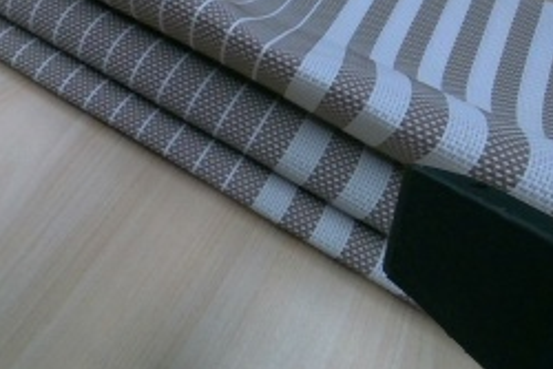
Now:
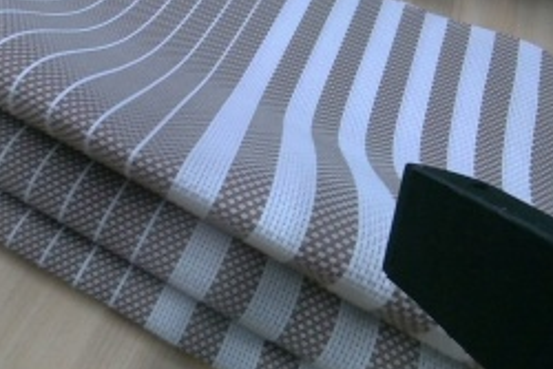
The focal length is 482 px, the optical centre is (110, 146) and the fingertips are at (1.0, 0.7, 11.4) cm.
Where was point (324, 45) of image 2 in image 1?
[404, 6]
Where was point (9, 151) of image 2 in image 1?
[147, 57]
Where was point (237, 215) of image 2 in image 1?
[350, 96]
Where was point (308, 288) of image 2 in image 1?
[397, 174]
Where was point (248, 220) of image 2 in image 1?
[359, 100]
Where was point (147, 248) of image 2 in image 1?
[260, 138]
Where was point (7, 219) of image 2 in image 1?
[138, 116]
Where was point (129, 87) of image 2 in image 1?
[249, 12]
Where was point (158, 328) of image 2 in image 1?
[264, 206]
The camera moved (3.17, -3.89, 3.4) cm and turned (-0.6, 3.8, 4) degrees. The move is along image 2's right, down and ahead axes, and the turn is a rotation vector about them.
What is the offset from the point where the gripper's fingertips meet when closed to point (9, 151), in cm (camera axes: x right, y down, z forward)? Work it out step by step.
In image 1: (147, 57)
Lens distortion: small
Corrected for the turn = (147, 57) rotated by (0.6, -3.8, -4) degrees = (109, 51)
Parallax in x = 109 - 9 = 100 px
Pixels from centre = 109 - 110 = -1 px
Depth = (focal length × move right - pixels from centre × move ahead) / parallax = (482 × 3.17 - (-1) × 3.4) / 100 = (1527.94 - (-3.4)) / 100 = 1531.34 / 100 = 15.3 cm
Right of the camera = (x - centre x) × depth / focal length = (9 - 110) × 15.3 / 482 = -3.2 cm
Down from the camera = (y - centre y) × depth / focal length = (151 - 146) × 15.3 / 482 = 0.2 cm
Offset = (right, down, depth) - fingertips = (-3.2, 0.2, 15.3) - (1.0, 0.7, 11.4) = (-4.2, -0.5, 3.9) cm
Between the fingers? no
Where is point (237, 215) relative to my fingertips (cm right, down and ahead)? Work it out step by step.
In image 1: (350, 96)
Lens distortion: small
Corrected for the turn = (350, 96) rotated by (0.6, -3.8, -4) degrees = (308, 77)
Parallax in y = 77 - 215 = -138 px
Pixels from centre = 77 - 146 = -69 px
Depth = (focal length × move down - pixels from centre × move ahead) / parallax = (482 × (-3.89) - (-69) × 3.4) / (-138) = (-1874.98 - (-234.6)) / (-138) = -1640.38 / (-138) = 11.9 cm
Right of the camera = (x - centre x) × depth / focal length = (237 - 110) × 11.9 / 482 = 3.1 cm
Down from the camera = (y - centre y) × depth / focal length = (215 - 146) × 11.9 / 482 = 1.7 cm
Offset = (right, down, depth) - fingertips = (3.1, 1.7, 11.9) - (1.0, 0.7, 11.4) = (2.1, 1.0, 0.5) cm
Between the fingers? maybe
